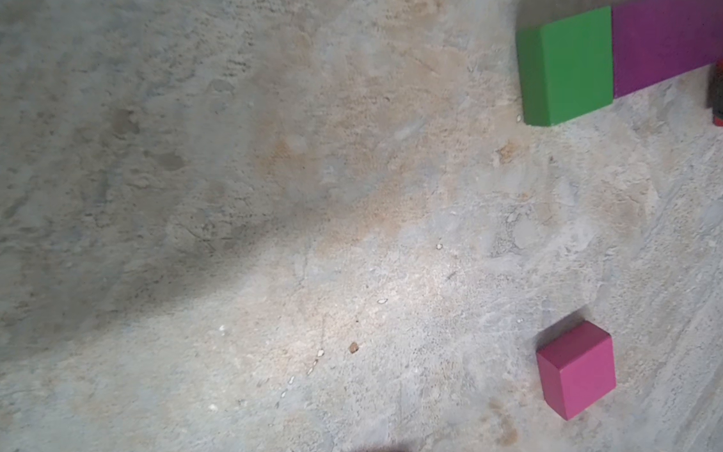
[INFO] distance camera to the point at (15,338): 12.2 centimetres
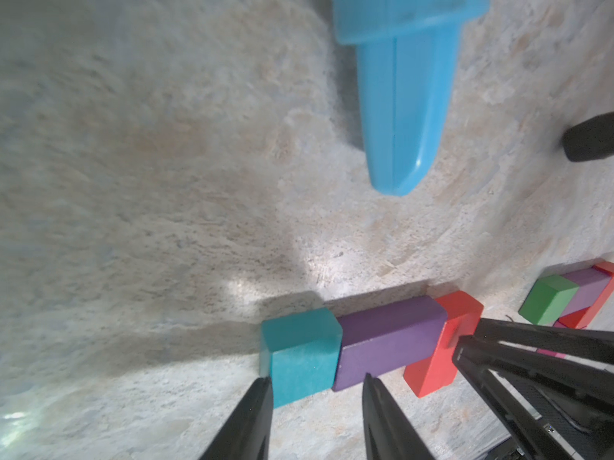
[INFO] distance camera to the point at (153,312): 8.0 centimetres
